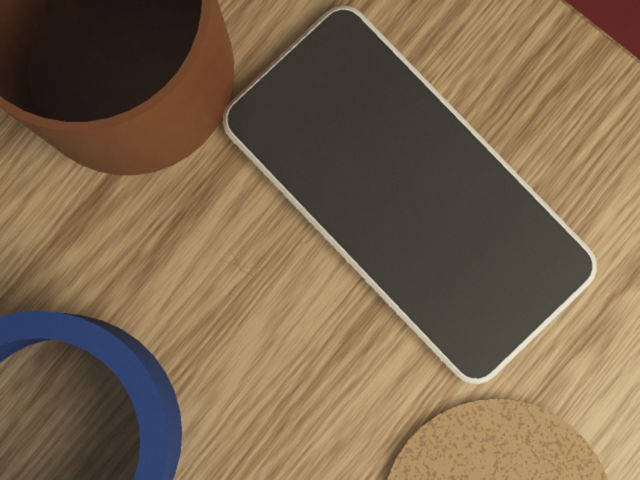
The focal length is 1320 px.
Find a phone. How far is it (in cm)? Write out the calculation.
Pixel: (409, 194)
Opposite edges: (278, 58), (540, 330)
Size in the image = √((540 - 278)² + (330 - 58)²) = 378 px
Physical size ≈ 15.1 cm
Distance from the camera = focal length · physical size / size in the image = 1320 · 15.1 / 378 = 52.7 cm
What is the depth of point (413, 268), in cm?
52.3
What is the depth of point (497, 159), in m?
0.527
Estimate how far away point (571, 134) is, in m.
0.536
